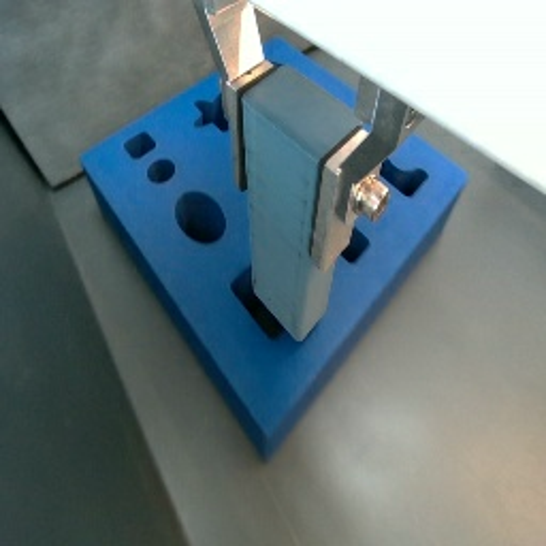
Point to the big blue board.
(214, 257)
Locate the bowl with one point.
I'd need a view that shows the bowl, and this one doesn't.
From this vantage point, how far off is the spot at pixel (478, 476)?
Roughly 211mm
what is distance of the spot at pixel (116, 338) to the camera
Roughly 251mm
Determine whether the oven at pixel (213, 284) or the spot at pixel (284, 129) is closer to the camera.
This photo doesn't show any oven.
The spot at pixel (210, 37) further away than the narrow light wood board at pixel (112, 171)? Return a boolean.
I can't tell, because I don't see any narrow light wood board.
